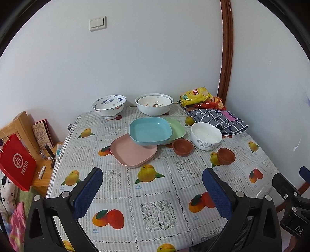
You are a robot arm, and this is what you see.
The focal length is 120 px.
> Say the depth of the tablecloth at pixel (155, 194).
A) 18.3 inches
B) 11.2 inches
B
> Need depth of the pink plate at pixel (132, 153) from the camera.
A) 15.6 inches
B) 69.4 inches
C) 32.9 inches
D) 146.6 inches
A
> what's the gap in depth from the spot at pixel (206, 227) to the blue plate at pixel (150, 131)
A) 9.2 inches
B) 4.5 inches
A
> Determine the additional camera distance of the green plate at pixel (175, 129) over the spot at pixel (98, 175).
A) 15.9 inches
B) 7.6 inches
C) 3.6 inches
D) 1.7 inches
A
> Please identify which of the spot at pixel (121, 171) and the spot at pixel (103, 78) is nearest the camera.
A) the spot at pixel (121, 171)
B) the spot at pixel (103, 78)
A
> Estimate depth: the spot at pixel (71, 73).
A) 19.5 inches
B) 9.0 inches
A
